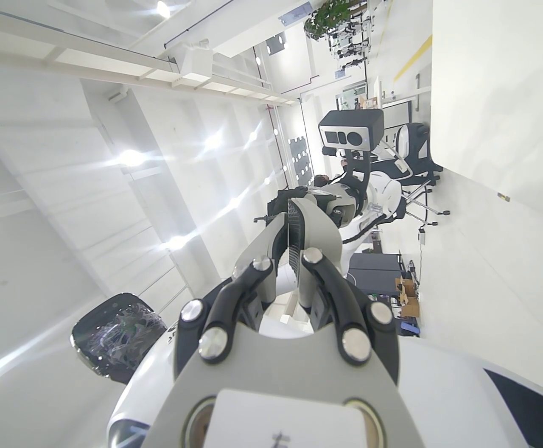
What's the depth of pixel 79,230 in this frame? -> 3.47 m
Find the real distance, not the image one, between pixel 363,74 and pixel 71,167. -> 7.51 m
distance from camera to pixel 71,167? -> 3.40 m
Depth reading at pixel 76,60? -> 3.24 m
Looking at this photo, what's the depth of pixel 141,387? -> 0.32 m
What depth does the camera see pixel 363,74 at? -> 5.82 m
